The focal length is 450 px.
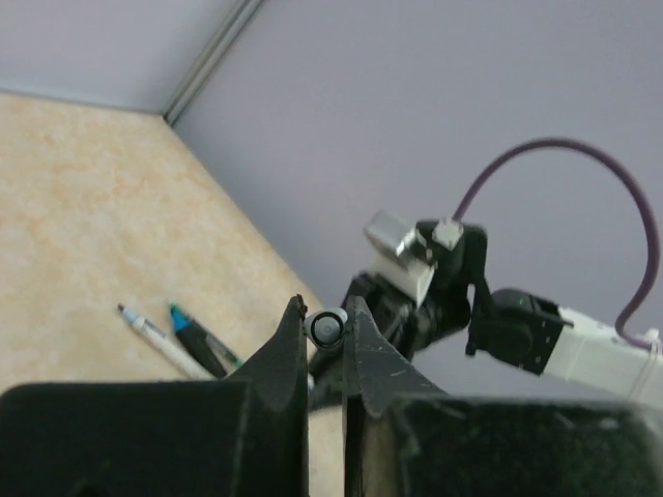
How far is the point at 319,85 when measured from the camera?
2.607 ft

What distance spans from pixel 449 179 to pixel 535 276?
211 mm

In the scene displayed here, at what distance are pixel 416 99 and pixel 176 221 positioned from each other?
1.416ft

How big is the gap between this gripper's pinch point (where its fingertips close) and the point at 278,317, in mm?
537

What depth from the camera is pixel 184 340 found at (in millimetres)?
499

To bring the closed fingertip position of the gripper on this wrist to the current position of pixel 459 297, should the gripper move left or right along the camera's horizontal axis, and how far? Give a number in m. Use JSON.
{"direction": "right", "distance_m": 0.119}

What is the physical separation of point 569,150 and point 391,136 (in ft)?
0.91

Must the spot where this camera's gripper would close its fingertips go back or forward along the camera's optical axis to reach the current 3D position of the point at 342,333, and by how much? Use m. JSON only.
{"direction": "back", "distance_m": 0.027}

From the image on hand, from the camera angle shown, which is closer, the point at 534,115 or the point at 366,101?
the point at 534,115

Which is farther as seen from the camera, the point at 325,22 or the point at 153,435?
the point at 325,22

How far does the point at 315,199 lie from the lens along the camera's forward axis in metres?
0.83

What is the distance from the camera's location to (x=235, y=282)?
25.98 inches

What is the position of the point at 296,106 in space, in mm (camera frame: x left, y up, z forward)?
(63, 260, 816)

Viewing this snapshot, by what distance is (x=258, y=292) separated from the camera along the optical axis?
68.1cm

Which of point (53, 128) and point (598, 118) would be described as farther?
point (598, 118)

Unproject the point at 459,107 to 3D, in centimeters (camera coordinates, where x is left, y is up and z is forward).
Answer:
(-20.6, 22.8, 72.0)

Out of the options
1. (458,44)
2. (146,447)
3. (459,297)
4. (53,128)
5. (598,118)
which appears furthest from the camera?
(458,44)

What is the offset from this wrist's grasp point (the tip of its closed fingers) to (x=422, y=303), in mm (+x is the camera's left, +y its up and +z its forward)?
(-79, -29, 241)

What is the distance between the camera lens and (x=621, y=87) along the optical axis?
63.8 centimetres

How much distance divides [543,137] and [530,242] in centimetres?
16.6

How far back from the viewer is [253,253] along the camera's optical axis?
0.75m

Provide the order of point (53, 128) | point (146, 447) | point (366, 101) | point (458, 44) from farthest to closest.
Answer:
point (366, 101), point (458, 44), point (53, 128), point (146, 447)

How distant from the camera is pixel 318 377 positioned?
0.37 m

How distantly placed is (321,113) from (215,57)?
23.6cm

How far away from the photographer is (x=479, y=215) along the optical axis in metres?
0.74

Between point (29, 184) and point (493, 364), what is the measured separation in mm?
732

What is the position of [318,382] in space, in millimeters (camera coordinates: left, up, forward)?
(11, -109, 363)
